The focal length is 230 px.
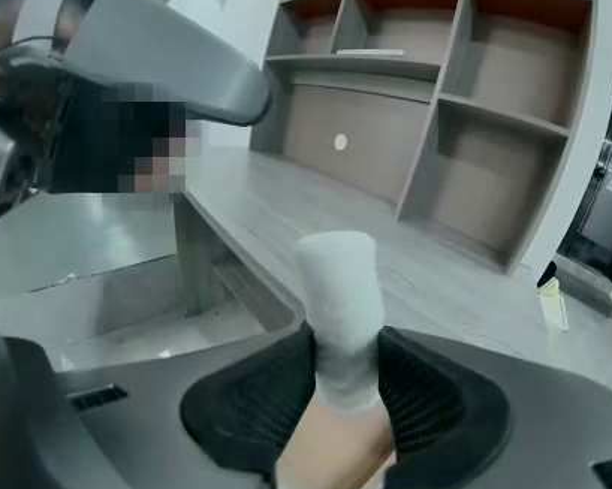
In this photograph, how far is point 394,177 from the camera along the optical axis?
1.843 feet

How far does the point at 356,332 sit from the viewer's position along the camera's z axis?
0.100 m

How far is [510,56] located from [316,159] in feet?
2.094

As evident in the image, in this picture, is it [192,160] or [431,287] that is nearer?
[431,287]

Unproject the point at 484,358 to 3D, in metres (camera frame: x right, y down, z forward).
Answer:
(0.058, 0.041, 0.059)

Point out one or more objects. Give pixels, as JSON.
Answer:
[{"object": "open desk drawer", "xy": [335, 470]}]

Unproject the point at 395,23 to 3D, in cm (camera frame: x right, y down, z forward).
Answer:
(22.3, -60.5, 41.4)

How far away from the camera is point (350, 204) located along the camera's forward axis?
19.72 inches

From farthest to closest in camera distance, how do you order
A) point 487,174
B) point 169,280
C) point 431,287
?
point 169,280
point 487,174
point 431,287

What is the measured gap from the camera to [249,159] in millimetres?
687

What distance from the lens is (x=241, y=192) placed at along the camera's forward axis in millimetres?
439

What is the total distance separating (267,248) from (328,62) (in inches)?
21.97

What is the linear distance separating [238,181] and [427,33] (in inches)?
23.75

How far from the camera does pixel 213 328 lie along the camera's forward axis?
0.921 m

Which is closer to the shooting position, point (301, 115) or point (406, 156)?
point (406, 156)

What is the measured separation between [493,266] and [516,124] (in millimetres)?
276

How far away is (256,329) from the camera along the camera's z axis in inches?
37.85

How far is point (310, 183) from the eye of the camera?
1.911ft
